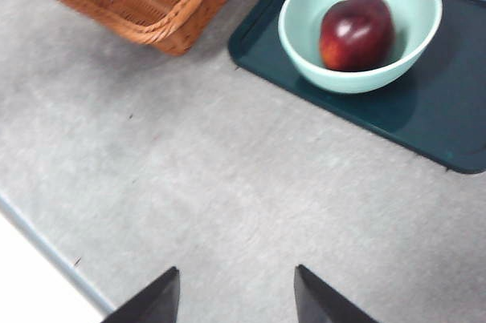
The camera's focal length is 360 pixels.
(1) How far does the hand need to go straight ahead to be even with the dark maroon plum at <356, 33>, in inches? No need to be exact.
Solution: 8 in
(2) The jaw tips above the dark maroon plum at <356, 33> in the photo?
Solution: no
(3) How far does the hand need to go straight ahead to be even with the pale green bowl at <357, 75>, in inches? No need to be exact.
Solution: 7 in
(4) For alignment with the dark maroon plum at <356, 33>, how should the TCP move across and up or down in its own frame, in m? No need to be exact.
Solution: 0.09 m right; 0.08 m up
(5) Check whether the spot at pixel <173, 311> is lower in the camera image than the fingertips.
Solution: yes
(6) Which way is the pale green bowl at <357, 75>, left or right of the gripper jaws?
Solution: right
